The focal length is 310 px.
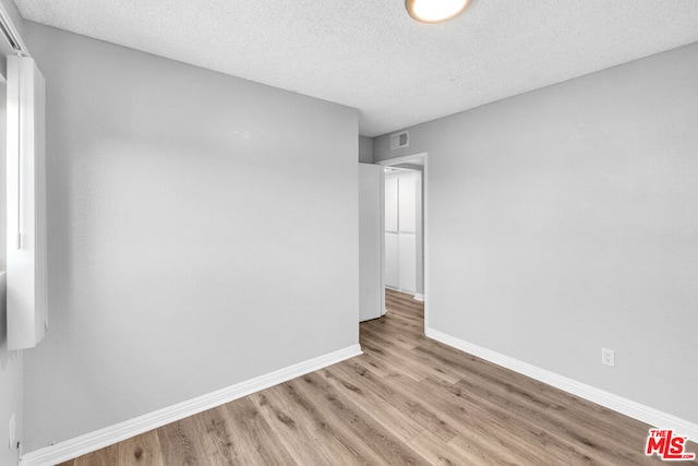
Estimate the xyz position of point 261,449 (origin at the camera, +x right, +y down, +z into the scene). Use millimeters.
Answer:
(-555, 1366, 1973)

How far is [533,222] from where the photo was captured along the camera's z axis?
2.85 meters

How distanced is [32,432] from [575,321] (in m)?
3.84

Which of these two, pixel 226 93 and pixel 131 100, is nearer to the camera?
pixel 131 100

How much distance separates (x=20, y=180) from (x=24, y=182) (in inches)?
0.7

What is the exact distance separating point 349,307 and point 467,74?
2399mm

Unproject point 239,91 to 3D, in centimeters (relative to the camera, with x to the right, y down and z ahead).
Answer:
(-89, -116, 254)

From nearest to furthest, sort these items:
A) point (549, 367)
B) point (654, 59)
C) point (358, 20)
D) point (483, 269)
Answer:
point (358, 20) < point (654, 59) < point (549, 367) < point (483, 269)

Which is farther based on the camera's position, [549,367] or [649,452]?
[549,367]

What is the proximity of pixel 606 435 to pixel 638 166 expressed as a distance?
189 centimetres

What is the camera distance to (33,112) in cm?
150

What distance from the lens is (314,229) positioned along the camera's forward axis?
9.86ft

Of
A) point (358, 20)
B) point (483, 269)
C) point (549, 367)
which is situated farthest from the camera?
point (483, 269)

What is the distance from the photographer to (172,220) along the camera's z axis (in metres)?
2.25

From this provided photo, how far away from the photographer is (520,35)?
6.42 feet

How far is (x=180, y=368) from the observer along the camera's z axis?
7.52ft

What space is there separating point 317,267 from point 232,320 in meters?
0.90

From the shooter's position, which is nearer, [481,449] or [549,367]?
[481,449]

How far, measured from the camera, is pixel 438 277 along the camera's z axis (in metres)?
3.70

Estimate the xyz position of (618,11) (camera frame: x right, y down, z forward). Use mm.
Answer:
(1495, -1226, 1727)

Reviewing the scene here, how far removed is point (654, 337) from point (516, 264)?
106 centimetres

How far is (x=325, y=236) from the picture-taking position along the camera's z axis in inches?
122

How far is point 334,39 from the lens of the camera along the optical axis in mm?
2014
